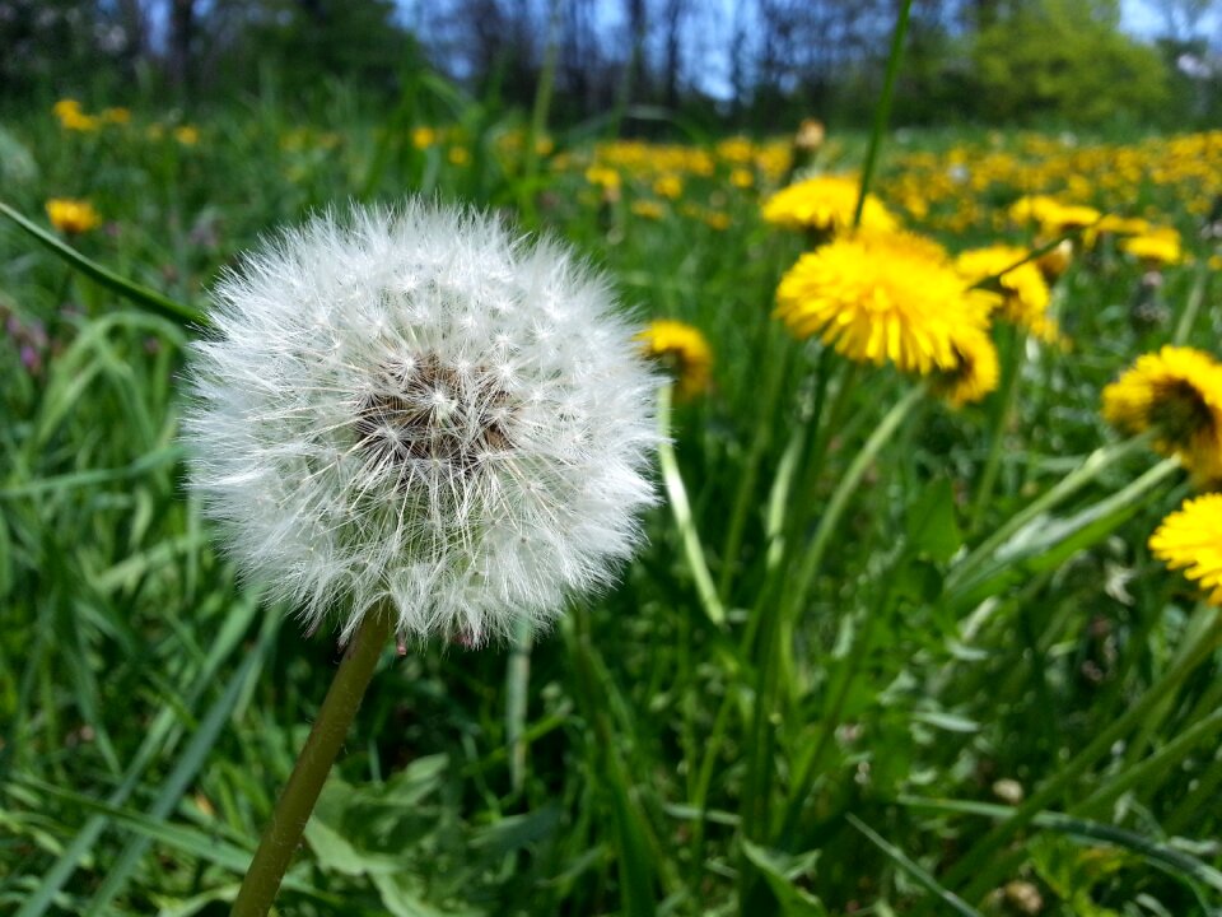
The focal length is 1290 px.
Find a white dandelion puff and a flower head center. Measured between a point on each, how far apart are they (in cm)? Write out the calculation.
White dandelion puff: at (421, 420), depth ≈ 11.8 cm
Flower head center: at (433, 417), depth ≈ 11.8 cm
Gap in the image plane ≈ 0.1 cm
Depth gap = 11.8 − 11.8 = 0.0 cm
Total distance = √(gap in the image plane² + depth gap²) = √(0.1² + 0.0²) = 0.1 cm
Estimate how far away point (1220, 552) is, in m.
0.125
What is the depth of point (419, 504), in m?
0.115
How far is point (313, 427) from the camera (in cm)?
11.7
